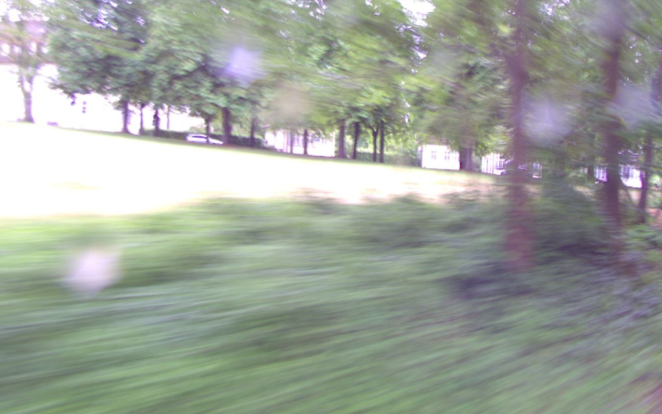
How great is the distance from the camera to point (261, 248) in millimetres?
4901

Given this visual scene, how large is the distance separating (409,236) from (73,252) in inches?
159

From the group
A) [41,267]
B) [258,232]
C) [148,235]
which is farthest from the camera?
[258,232]

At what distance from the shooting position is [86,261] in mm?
3670

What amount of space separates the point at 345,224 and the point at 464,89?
7312 millimetres

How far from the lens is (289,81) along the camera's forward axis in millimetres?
9015

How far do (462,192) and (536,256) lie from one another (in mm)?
2483

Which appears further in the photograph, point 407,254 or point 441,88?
point 441,88

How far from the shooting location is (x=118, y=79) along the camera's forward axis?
1470 inches

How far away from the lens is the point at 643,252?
8.89m

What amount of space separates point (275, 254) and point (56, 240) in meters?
2.05

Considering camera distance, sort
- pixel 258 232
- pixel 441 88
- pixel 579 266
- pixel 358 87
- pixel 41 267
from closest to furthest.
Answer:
1. pixel 41 267
2. pixel 258 232
3. pixel 579 266
4. pixel 358 87
5. pixel 441 88

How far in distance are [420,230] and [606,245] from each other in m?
3.04

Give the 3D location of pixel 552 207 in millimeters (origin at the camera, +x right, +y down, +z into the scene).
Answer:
(3592, 7, 7877)

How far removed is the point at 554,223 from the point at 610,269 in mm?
1104

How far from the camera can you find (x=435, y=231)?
273 inches

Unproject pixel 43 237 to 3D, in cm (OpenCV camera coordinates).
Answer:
(-269, 27, 475)

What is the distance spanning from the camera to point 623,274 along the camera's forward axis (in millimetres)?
7324

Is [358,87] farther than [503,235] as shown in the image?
Yes

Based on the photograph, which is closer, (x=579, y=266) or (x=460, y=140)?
(x=579, y=266)

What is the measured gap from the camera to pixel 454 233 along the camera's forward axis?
690cm

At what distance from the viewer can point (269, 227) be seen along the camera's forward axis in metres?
6.00

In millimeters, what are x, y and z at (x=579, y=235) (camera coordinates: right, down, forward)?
(3843, 426, 7515)
